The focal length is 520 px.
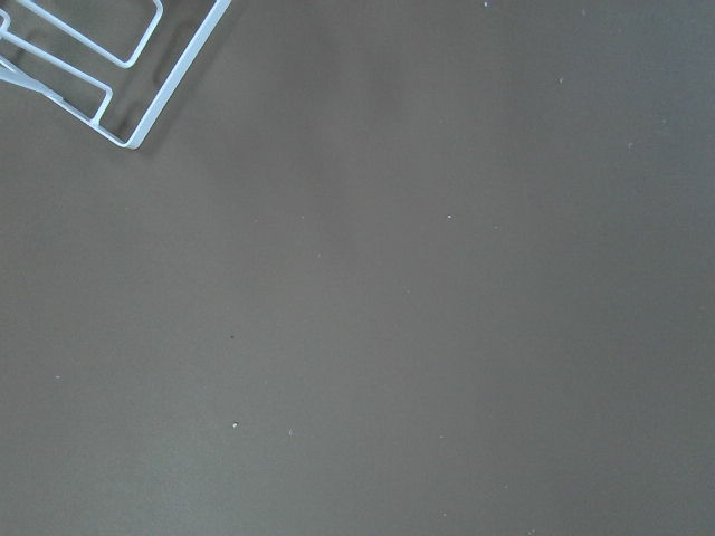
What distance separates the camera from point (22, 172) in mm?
340

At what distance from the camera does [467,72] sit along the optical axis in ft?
1.070

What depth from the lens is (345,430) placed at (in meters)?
0.359

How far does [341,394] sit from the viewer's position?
35.6 cm

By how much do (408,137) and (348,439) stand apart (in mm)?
207

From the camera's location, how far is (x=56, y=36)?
0.328 meters

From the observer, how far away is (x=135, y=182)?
33.9cm

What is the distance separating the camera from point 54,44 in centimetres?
32.9

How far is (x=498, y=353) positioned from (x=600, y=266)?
8.7cm

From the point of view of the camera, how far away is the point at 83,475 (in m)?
0.367

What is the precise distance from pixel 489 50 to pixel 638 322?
0.661 feet

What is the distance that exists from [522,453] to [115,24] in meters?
0.389

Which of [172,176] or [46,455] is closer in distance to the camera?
[172,176]

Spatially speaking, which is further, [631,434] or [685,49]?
[631,434]

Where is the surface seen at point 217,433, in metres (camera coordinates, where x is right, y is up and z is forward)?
(-0.098, -0.113, 0.361)

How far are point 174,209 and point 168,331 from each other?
0.082 meters

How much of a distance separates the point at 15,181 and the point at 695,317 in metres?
0.458

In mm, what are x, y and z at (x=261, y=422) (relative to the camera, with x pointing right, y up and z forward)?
(-66, -105, 359)

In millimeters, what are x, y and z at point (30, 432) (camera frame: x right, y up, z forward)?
(-230, -114, 364)

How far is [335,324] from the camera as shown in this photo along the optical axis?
1.146 feet
